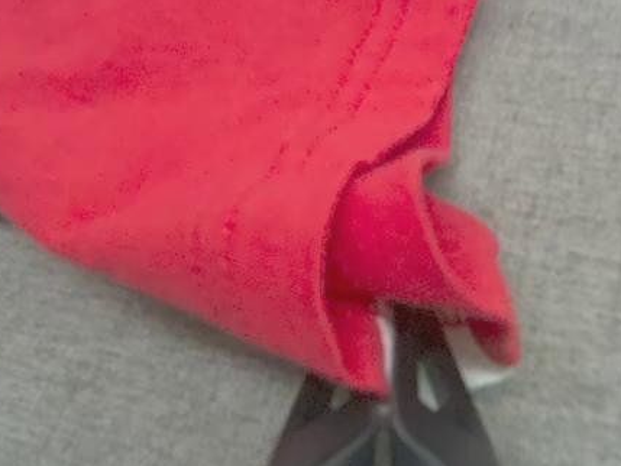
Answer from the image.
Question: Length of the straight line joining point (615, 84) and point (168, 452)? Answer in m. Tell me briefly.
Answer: About 0.098 m.

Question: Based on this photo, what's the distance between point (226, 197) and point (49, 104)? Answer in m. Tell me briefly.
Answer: Around 0.045 m.

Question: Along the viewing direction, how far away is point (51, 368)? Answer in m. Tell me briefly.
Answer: Somewhere near 0.118 m.

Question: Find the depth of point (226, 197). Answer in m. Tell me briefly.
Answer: The depth is 0.102 m.

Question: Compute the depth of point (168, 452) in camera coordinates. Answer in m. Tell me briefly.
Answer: 0.104 m from the camera.

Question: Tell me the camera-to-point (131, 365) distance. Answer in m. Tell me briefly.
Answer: The depth is 0.114 m.

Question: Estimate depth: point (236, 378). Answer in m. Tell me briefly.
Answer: Point (236, 378) sits about 0.107 m away.

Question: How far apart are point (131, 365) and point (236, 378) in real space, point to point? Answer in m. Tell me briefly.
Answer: I get 0.018 m.

